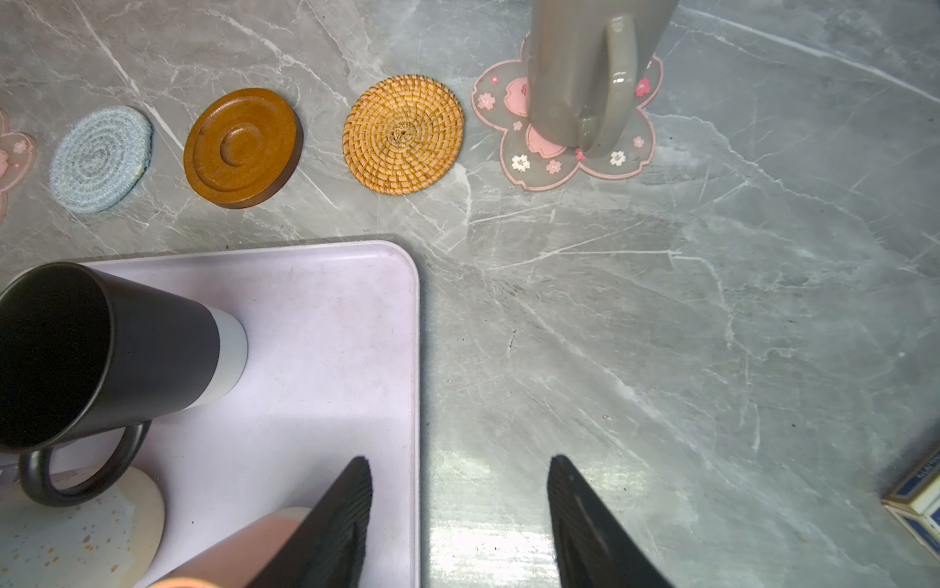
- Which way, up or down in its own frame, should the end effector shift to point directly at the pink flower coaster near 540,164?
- It's up in the gripper's frame.
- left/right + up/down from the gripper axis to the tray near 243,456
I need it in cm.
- To center the tray near 243,456 on the tool axis, the gripper moves 15.9 centimeters to the left and 13.1 centimeters down.
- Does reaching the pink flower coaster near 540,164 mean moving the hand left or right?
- Looks like right.
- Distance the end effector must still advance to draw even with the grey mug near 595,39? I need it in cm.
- Looks like 14.8 centimeters.
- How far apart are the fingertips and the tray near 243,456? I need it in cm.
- That's about 23.1 centimeters.
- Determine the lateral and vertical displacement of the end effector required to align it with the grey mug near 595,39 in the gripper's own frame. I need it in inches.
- Move the gripper 3.0 inches to the right and 4.6 inches up.
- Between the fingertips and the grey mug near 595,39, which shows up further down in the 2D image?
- The fingertips are further down in the 2D image.
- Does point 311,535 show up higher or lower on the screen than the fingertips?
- In the photo, point 311,535 appears lower than the fingertips.
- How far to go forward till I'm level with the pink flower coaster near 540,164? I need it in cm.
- Something like 21.6 centimeters.
